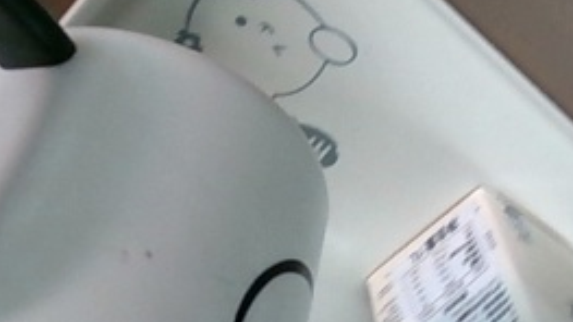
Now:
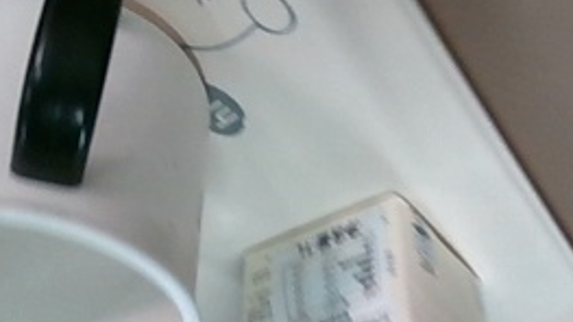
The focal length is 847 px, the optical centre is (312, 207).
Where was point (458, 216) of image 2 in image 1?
[544, 195]
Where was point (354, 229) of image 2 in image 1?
[454, 223]
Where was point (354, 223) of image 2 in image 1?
[453, 218]
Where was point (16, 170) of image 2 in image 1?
moved
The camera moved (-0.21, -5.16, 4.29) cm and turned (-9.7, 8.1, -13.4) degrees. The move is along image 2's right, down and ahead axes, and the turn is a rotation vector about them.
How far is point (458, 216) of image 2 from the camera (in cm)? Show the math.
Same point in image 1: (544, 195)
Lens distortion: small
Corrected for the turn = (544, 195) rotated by (9.7, -8.1, 13.4) degrees = (435, 93)
Shift in y = 93 - 216 = -123 px
Pixels from centre = 93 - 207 = -114 px
Depth = (focal length × move down - pixels from centre × move ahead) / shift = (847 × (-5.16) - (-114) × 4.29) / (-123) = (-4370.52 - (-489.06)) / (-123) = -3881.46 / (-123) = 31.6 cm
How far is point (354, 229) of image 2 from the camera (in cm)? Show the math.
Same point in image 1: (454, 223)
Lens distortion: small
Corrected for the turn = (454, 223) rotated by (9.7, -8.1, 13.4) degrees = (344, 99)
Shift in y = 99 - 229 = -130 px
Pixels from centre = 99 - 207 = -108 px
Depth = (focal length × move down - pixels from centre × move ahead) / shift = (847 × (-5.16) - (-108) × 4.29) / (-130) = (-4370.52 - (-463.32)) / (-130) = -3907.2 / (-130) = 30.1 cm
